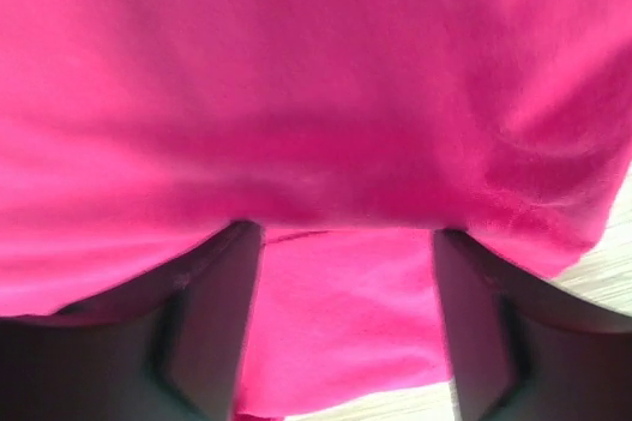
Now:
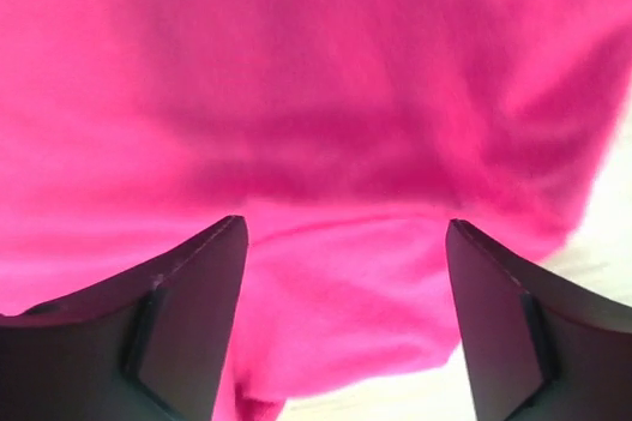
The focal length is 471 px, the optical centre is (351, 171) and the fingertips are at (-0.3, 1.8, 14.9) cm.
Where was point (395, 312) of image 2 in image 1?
[397, 322]
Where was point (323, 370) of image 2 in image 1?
[321, 384]
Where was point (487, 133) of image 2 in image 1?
[491, 150]
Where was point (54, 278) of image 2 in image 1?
[35, 295]
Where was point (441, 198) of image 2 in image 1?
[445, 216]
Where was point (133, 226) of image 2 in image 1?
[115, 242]
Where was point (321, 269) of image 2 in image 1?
[318, 279]
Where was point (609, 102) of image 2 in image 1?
[629, 120]
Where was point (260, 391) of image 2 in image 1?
[256, 407]
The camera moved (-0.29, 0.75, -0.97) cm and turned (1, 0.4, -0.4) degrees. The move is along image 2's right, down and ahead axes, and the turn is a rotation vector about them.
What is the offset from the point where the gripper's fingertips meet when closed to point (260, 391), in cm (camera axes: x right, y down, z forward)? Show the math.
Match in image 1: (256, 407)
Lens distortion: small
Without the rotation = (256, 407) rotated by (-1, -0.4, 0.4) degrees = (250, 417)
Shift in y = 417 - 391 = 26 px
Pixels from centre = 417 - 171 = 246 px
Depth = (focal length · move down - pixels from centre · move ahead) / shift = (471 · 0.75 - 246 · (-0.97)) / 26 = (353.25 - (-238.62)) / 26 = 591.87 / 26 = 22.8 cm
Right of the camera ≈ -4.4 cm
Down from the camera ≈ 10.8 cm
Offset = (right, down, depth) - fingertips = (-4.4, 10.8, 22.8) - (-0.3, 1.8, 14.9) = (-4.1, 9.0, 7.9) cm
Between the fingers? no
